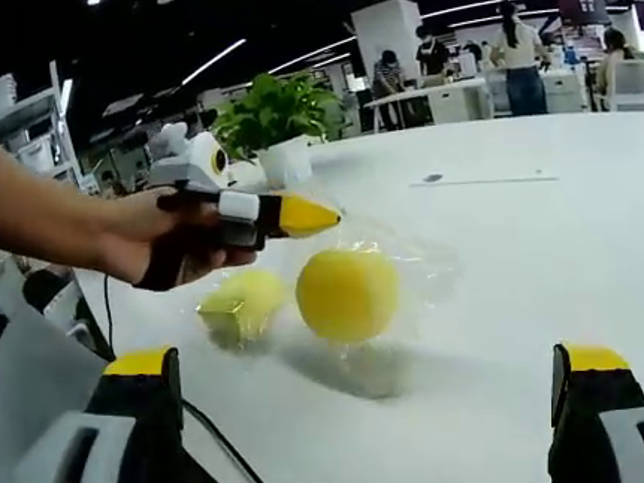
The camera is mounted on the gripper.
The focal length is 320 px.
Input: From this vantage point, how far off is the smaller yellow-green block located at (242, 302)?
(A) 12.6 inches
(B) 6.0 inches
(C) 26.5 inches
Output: (A) 12.6 inches
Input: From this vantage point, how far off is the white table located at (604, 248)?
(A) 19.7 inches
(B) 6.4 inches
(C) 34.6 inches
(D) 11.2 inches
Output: (D) 11.2 inches
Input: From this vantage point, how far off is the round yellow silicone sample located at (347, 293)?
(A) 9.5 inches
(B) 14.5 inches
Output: (A) 9.5 inches
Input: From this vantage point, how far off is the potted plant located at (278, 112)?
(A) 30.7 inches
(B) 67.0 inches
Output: (A) 30.7 inches
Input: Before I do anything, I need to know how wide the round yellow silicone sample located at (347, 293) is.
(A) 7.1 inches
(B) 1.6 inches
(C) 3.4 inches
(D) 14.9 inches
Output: (C) 3.4 inches
